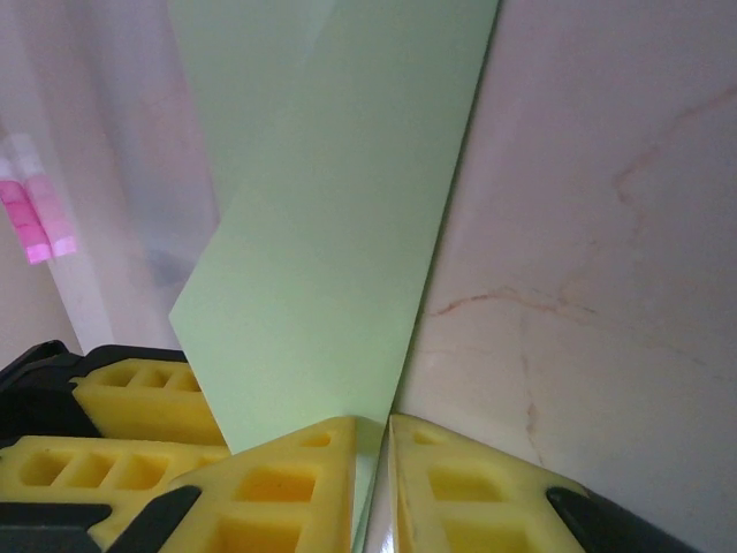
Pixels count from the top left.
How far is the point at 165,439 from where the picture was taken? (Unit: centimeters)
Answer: Somewhere near 13.6 cm.
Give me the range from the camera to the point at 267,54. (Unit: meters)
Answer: I'd estimate 0.085 m.
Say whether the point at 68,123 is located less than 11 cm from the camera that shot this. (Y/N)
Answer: N
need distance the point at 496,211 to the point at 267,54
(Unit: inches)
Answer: Straight line: 2.2 in.
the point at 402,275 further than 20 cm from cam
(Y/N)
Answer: N
